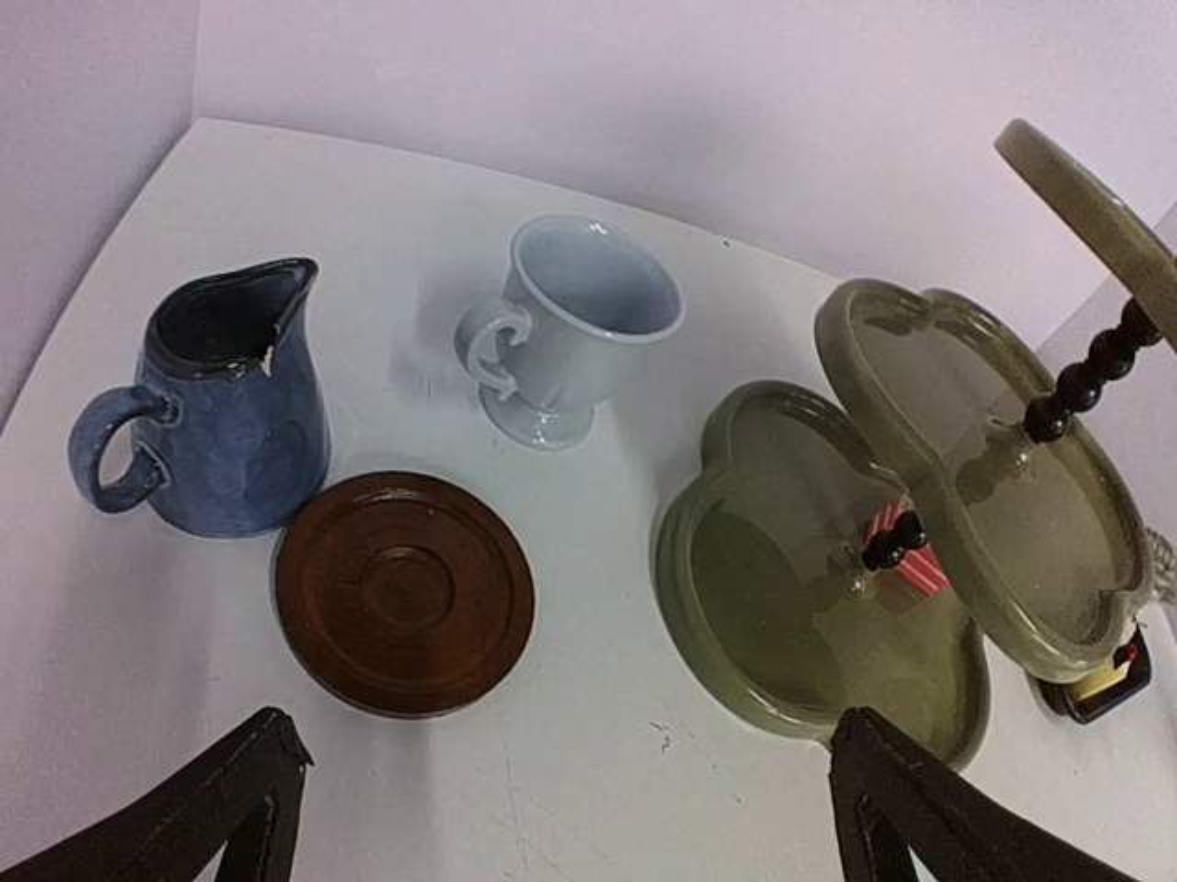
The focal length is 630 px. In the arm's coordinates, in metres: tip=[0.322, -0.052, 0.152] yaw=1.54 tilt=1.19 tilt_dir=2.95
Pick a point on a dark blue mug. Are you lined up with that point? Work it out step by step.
Dark blue mug: pixel (221, 414)
Where the gripper would land if lowered straight down: (420, 818)
Error right in the image ≈ -0.100 m
Error up in the image ≈ 0.113 m
Image right, in the arm's axes = (cos(yaw), sin(yaw)) = (cos(1.54), sin(1.54)) = (0.031, 1.000)
Image up, in the arm's axes = (-sin(yaw), cos(yaw)) = (-1.000, 0.031)
Move = error right × image right + error up × image up = -0.100 × (0.031, 1.000) + 0.113 × (-1.000, 0.031) = (-0.116, -0.096) m
Goal = tip + move = (0.322, -0.052) + (-0.116, -0.096) = (0.206, -0.148) m
Length of the move = √((-0.116)² + (-0.096)²) = 0.151 m
Lined up (within 0.02 m)? 0.151 ≥ 0.02, so no
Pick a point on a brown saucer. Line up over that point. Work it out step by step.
Brown saucer: pixel (405, 588)
Where the gripper would land if lowered straight down: (420, 818)
Error right in the image ≈ -0.017 m
Error up in the image ≈ 0.093 m
Image right, in the arm's axes = (cos(yaw), sin(yaw)) = (cos(1.54), sin(1.54)) = (0.031, 1.000)
Image up, in the arm's axes = (-sin(yaw), cos(yaw)) = (-1.000, 0.031)
Move = error right × image right + error up × image up = -0.017 × (0.031, 1.000) + 0.093 × (-1.000, 0.031) = (-0.094, -0.014) m
Goal = tip + move = (0.322, -0.052) + (-0.094, -0.014) = (0.228, -0.066) m
Length of the move = √((-0.094)² + (-0.014)²) = 0.095 m
Lined up before moving (within 0.02 m)? 0.095 ≥ 0.02, so no
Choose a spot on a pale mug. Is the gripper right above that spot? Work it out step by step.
Pale mug: pixel (574, 331)
Where the gripper would land if lowered straight down: (420, 818)
Error right in the image ≈ 0.025 m
Error up in the image ≈ 0.177 m
Image right, in the arm's axes = (cos(yaw), sin(yaw)) = (cos(1.54), sin(1.54)) = (0.031, 1.000)
Image up, in the arm's axes = (-sin(yaw), cos(yaw)) = (-1.000, 0.031)
Move = error right × image right + error up × image up = 0.025 × (0.031, 1.000) + 0.177 × (-1.000, 0.031) = (-0.176, 0.030) m
Goal = tip + move = (0.322, -0.052) + (-0.176, 0.030) = (0.146, -0.022) m
Length of the move = √((-0.176)² + 0.030²) = 0.179 m
Lined up (within 0.02 m)? 0.179 ≥ 0.02, so no
